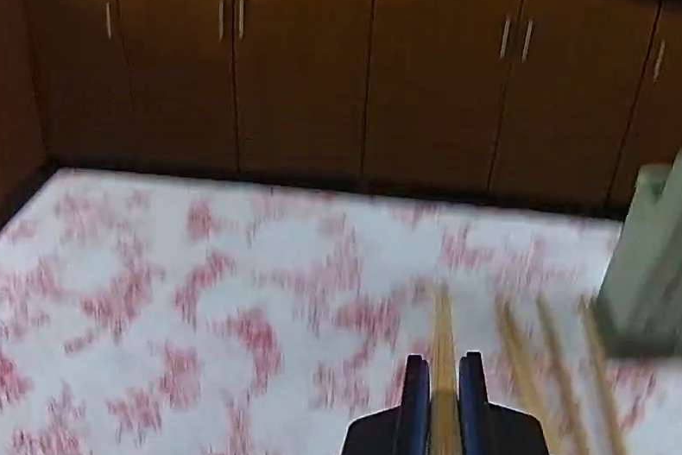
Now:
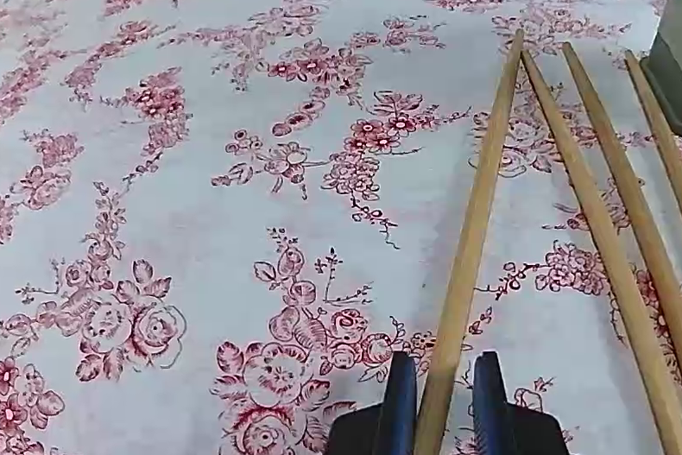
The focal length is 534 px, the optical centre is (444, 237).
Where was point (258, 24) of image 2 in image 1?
[319, 273]
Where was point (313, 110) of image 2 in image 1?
[368, 356]
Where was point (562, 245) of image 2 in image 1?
hidden
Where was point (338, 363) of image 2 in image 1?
out of view
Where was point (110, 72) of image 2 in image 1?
[207, 298]
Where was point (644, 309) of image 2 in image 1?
out of view
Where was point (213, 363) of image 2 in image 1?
out of view
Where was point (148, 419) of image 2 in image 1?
out of view
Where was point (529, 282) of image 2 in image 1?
out of view
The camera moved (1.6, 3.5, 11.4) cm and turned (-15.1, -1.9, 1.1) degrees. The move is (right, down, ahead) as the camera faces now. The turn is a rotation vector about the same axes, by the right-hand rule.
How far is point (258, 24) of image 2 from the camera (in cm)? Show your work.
In image 1: (319, 273)
Lens distortion: too large to triangulate
Depth by eye ~ 22.8 cm
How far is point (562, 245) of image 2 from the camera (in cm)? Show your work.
In image 1: hidden, so can't triangulate
Depth by eye ~ 16.3 cm
